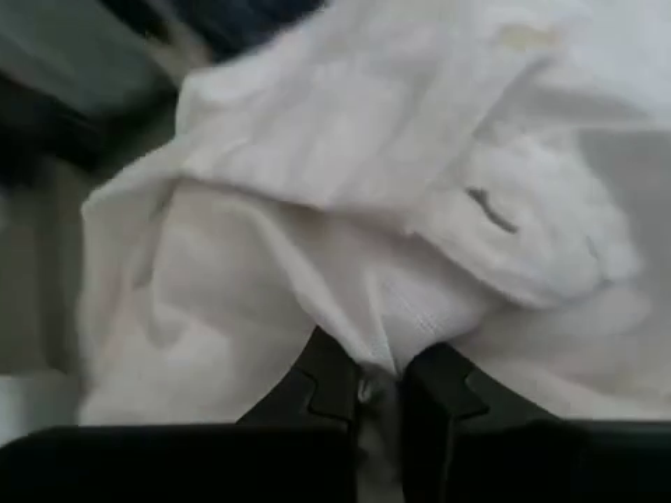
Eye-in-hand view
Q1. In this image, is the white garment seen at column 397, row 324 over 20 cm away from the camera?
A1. Nope.

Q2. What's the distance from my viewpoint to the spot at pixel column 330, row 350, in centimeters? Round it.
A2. Approximately 8 cm.

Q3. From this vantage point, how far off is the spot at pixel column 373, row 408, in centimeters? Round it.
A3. Approximately 8 cm.

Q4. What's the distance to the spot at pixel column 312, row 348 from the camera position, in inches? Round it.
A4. Approximately 3 in.

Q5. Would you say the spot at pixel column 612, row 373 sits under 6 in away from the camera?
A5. Yep.

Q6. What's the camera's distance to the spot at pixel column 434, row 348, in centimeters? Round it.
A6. Approximately 8 cm.

